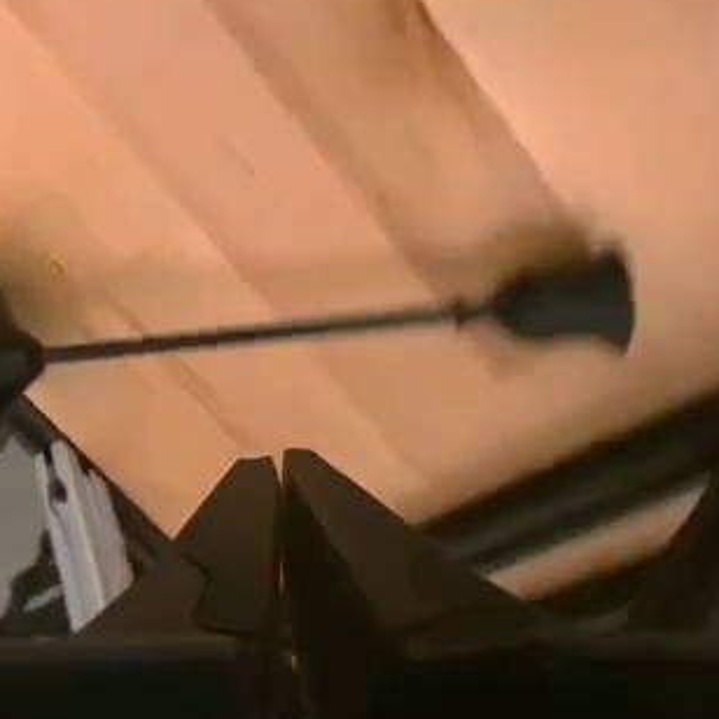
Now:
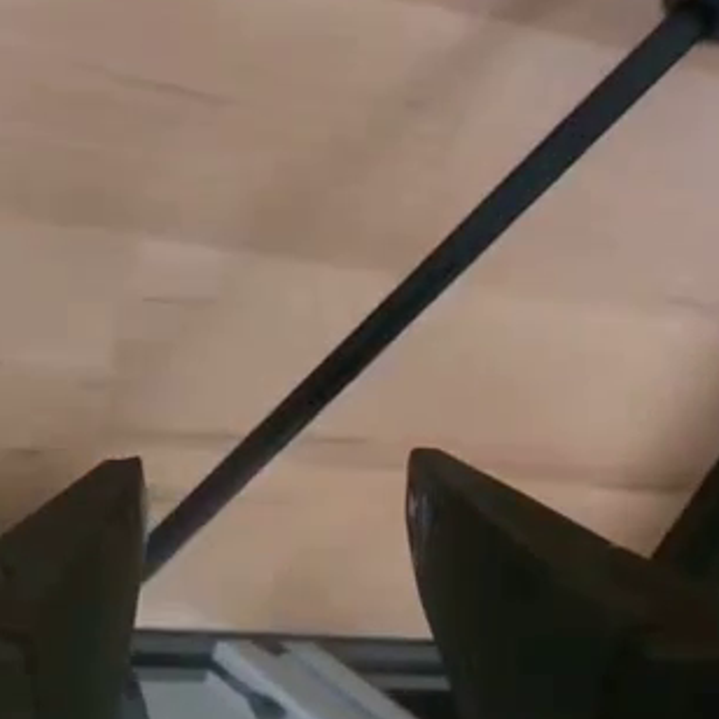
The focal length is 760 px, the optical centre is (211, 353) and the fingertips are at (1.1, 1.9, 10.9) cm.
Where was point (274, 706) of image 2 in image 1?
[62, 492]
